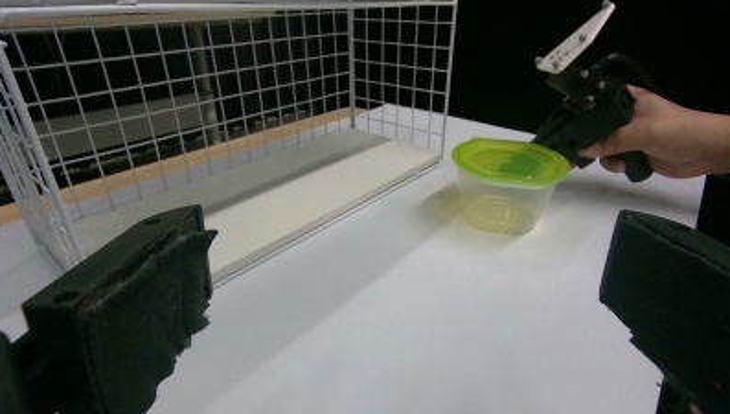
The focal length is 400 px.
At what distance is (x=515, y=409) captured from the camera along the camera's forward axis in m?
0.21

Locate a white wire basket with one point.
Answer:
(206, 98)

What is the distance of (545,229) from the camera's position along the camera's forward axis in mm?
378

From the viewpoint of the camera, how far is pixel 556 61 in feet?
1.19

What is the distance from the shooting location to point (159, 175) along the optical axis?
45.6cm

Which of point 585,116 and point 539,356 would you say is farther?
point 585,116

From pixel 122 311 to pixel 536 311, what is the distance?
10.85 inches

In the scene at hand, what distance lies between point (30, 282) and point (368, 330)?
26.2 cm

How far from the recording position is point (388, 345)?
0.25 meters

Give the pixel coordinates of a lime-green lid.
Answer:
(510, 172)

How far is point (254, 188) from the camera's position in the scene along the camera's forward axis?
41.6 centimetres

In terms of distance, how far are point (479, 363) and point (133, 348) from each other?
0.716 feet

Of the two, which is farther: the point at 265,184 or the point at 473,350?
the point at 265,184

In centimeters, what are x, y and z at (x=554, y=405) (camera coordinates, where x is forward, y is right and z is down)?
(21.6, 10.4, 10.9)

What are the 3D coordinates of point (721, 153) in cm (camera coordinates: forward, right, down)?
(35.9, 32.5, -4.9)

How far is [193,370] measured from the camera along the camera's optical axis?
0.23 meters

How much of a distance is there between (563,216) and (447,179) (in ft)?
0.43

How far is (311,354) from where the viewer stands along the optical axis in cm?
24.6
